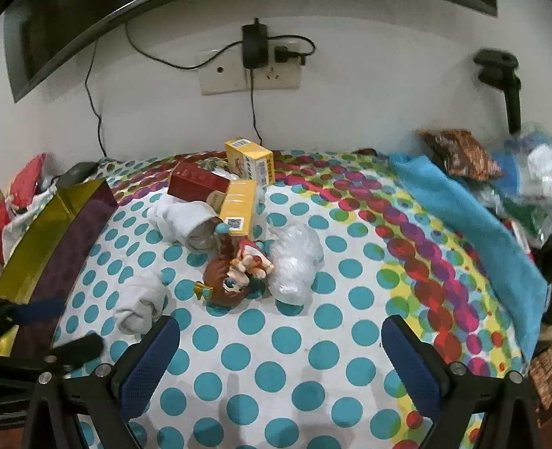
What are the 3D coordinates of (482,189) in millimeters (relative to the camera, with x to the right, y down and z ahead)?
(303, -60, 259)

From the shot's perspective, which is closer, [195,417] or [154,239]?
[195,417]

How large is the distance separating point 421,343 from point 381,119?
39.2cm

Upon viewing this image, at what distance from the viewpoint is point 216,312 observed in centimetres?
20.6

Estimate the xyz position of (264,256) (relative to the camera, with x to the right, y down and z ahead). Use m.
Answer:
(-0.009, 0.027, 0.203)

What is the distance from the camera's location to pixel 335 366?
161 mm

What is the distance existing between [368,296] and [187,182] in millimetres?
211

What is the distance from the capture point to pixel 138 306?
0.551 feet

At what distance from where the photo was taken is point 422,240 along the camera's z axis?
0.251 metres

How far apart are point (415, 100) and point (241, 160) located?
30.8 cm

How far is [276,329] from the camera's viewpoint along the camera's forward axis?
0.190 meters

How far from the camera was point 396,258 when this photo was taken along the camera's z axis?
0.772 ft

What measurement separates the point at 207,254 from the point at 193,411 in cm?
16.4

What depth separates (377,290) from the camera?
0.208m

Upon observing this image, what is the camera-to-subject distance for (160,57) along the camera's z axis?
1.084ft

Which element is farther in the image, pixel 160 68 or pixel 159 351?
pixel 160 68

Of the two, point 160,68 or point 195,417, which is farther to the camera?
point 160,68

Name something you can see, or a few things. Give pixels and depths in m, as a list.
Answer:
- blue towel (463, 212): 0.229 m
- barcode (234, 223): 0.214 m
- larger rolled white cloth (181, 220): 0.201 m
- dark red carton (197, 182): 0.240 m
